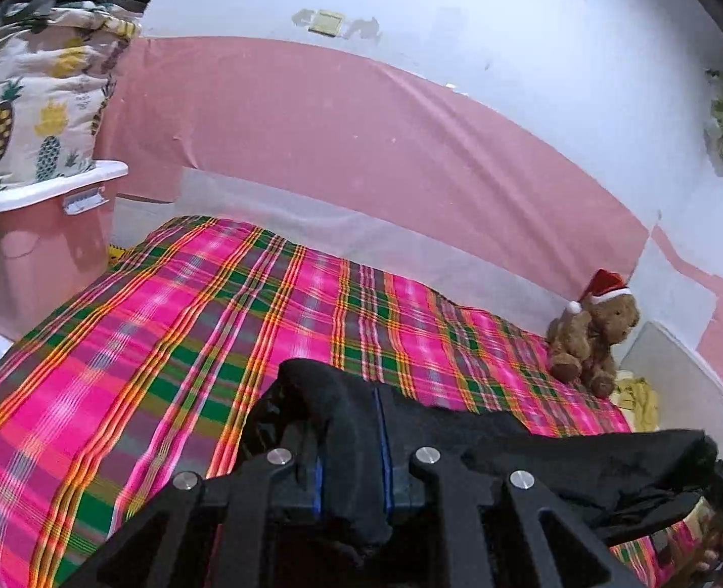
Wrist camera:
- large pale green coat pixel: can't see any large pale green coat
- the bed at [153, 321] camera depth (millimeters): 407
